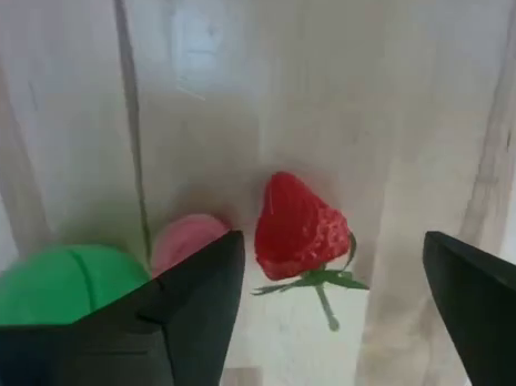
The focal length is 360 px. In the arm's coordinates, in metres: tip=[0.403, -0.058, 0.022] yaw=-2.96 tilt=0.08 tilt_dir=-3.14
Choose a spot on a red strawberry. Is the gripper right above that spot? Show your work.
Red strawberry: at (299, 241)
Spot straight below the gripper: (346, 248)
Offset right in the image ≈ -0.014 m
Offset up in the image ≈ 0.005 m
Image right, in the arm's axes = (cos(yaw), sin(yaw)) = (cos(-2.96), sin(-2.96)) = (-0.984, -0.181)
Image up, in the arm's axes = (-sin(yaw), cos(yaw)) = (0.181, -0.984)
Move = offset right × image right + offset up × image up = -0.014 × (-0.984, -0.181) + 0.005 × (0.181, -0.984) = (0.015, -0.002) m
Goal = tip + move = (0.403, -0.058) + (0.015, -0.002) = (0.418, -0.060) m
Distance to move = √(0.015² + (-0.002)²) = 0.015 m
Lined up (within 0.02 m)? 0.015 < 0.02, so yes
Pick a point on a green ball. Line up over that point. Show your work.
Green ball: at (58, 285)
Spot straight below the gripper: (346, 248)
Offset right in the image ≈ -0.078 m
Offset up in the image ≈ -0.001 m
Image right, in the arm's axes = (cos(yaw), sin(yaw)) = (cos(-2.96), sin(-2.96)) = (-0.984, -0.181)
Image up, in the arm's axes = (-sin(yaw), cos(yaw)) = (0.181, -0.984)
Move = offset right × image right + offset up × image up = -0.078 × (-0.984, -0.181) + (-0.001) × (0.181, -0.984) = (0.077, 0.015) m
Goal = tip + move = (0.403, -0.058) + (0.077, 0.015) = (0.480, -0.043) m
Distance to move = √(0.077² + 0.015²) = 0.078 m
Lined up to begin with (within 0.02 m)? 0.078 ≥ 0.02, so no
